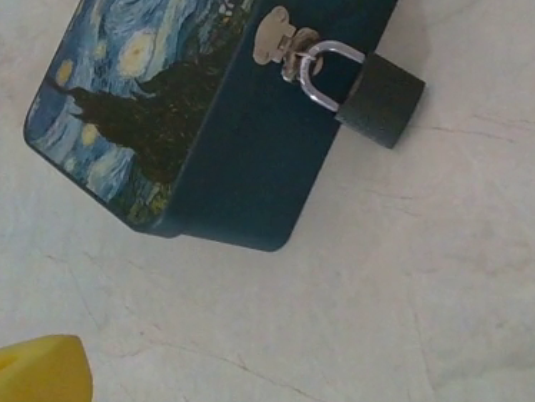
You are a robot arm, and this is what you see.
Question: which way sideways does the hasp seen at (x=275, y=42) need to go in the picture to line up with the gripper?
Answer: Right

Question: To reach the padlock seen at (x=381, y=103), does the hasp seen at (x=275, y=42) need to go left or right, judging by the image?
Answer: Right

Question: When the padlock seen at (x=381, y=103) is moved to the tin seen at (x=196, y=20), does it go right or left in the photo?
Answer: Left

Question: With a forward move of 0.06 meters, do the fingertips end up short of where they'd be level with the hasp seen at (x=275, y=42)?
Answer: Yes

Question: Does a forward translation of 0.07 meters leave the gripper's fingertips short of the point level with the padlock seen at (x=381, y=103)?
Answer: Yes

